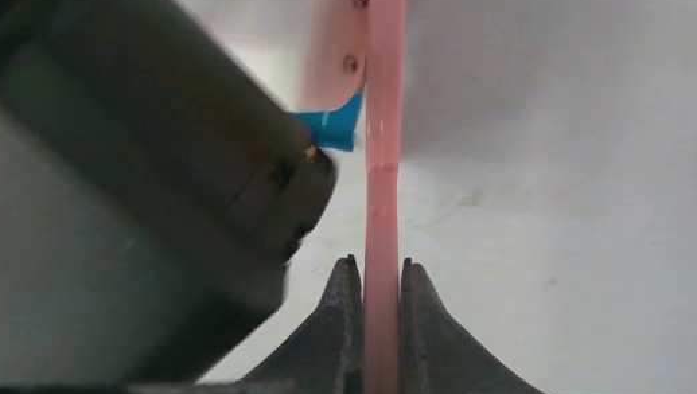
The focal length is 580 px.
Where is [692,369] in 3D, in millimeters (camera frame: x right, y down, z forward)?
(214, 107, 343)

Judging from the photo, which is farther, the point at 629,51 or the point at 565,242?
the point at 565,242

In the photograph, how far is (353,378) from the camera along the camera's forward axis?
3.13 inches

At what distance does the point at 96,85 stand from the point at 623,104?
0.277 m

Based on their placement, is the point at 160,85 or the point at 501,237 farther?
the point at 501,237

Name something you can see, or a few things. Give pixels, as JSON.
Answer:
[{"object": "thin pink brush", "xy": [386, 84]}]

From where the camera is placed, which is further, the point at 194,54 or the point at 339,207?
the point at 339,207

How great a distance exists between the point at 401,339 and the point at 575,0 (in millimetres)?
233

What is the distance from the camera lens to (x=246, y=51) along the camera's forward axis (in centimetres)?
16.5

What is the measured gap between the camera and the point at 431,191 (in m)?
0.302

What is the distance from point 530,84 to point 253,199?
231mm

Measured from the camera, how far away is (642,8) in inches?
10.70

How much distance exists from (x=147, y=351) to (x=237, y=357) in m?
0.280

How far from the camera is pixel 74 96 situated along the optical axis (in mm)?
69

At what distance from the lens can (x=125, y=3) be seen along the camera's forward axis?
0.083m

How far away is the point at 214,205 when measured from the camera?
0.079 m

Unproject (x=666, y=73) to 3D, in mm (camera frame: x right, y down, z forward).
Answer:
(161, -63, 282)

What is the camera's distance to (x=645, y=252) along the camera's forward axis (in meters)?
0.316
